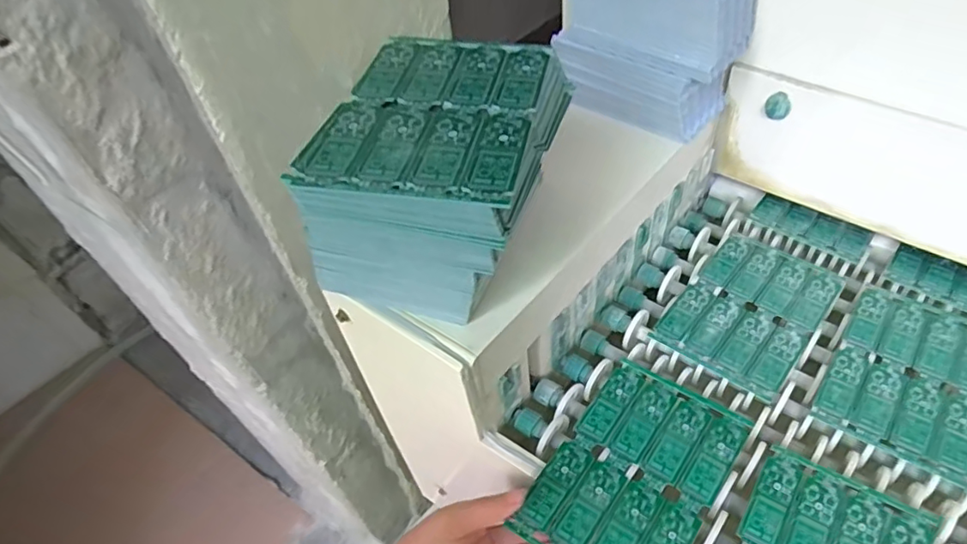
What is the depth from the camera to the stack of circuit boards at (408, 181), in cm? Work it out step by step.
Edge pixels: (500, 44), (375, 307)
True span parallel to the image plane ~ 20.0 cm
Span in the image = sqrt((500 - 375)**2 + (307 - 44)**2) = 291 px
Focal length ~ 560 px
Depth = focal length * true span / span in the image = 560 * 20.0 / 291 = 38.5 cm
